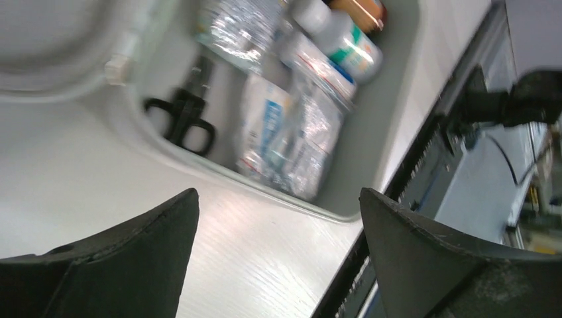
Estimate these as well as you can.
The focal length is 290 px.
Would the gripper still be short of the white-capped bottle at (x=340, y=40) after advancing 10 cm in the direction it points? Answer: Yep.
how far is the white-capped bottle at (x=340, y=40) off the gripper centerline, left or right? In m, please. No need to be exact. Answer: 0.06 m to the right.
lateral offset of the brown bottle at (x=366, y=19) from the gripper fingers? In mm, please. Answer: 88 mm to the right.
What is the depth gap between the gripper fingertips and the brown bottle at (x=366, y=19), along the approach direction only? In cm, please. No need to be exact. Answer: 22 cm.
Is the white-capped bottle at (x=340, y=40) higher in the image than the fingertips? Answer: Yep.
